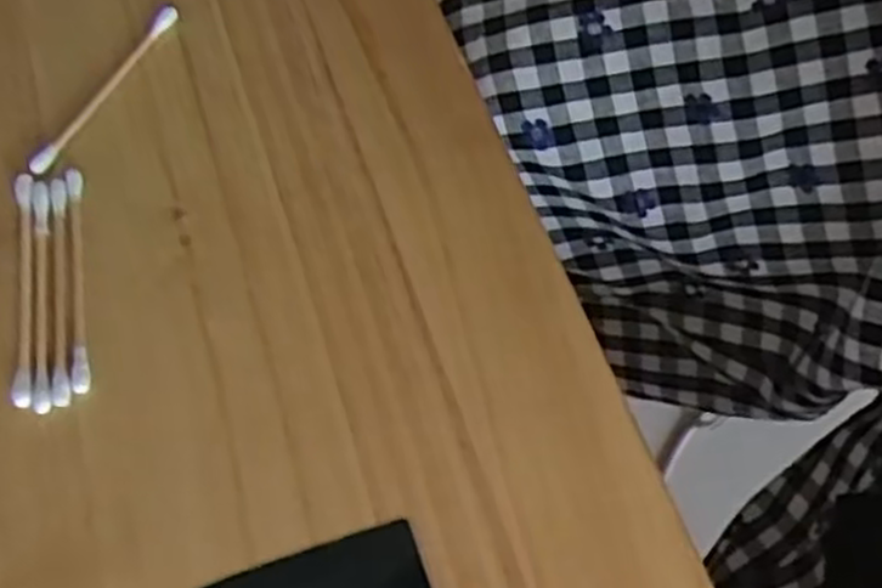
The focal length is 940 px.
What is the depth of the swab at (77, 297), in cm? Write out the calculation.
Edges: (75, 169), (81, 397)
Actual span ≈ 6.4 cm
Span in the image = √((81 - 75)² + (397 - 169)²) = 228 px
Distance = focal length × actual span / span in the image = 940 × 6.4 / 228 = 26.4 cm
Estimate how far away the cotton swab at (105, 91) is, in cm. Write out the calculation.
Edges: (176, 8), (31, 175)
Actual span ≈ 7.0 cm
Span in the image = √((176 - 31)² + (175 - 8)²) = 221 px
Distance = focal length × actual span / span in the image = 940 × 7.0 / 221 = 29.8 cm
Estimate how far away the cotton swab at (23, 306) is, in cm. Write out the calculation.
Edges: (23, 173), (20, 409)
Actual span ≈ 6.6 cm
Span in the image = √((23 - 20)² + (409 - 173)²) = 236 px
Distance = focal length × actual span / span in the image = 940 × 6.6 / 236 = 26.3 cm
